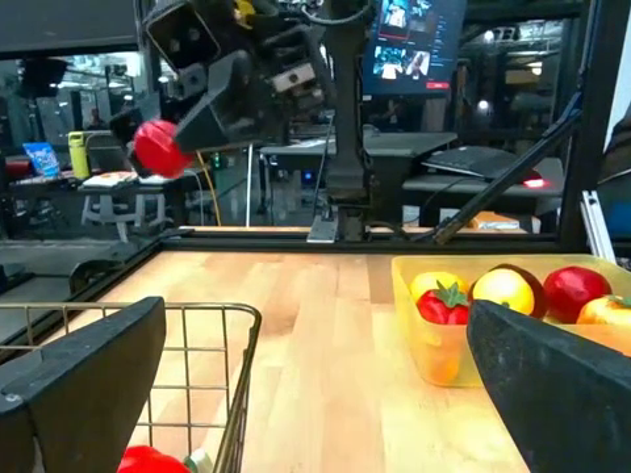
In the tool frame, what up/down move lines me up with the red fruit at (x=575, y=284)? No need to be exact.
12 centimeters down.
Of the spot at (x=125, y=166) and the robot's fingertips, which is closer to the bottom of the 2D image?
The robot's fingertips.
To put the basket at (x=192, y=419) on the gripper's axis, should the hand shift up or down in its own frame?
Down.
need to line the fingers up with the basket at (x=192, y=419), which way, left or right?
Left.
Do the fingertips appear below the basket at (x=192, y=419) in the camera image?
No.
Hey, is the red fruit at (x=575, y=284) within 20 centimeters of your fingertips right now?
no
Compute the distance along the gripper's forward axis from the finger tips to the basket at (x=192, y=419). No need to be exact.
About 19 centimeters.
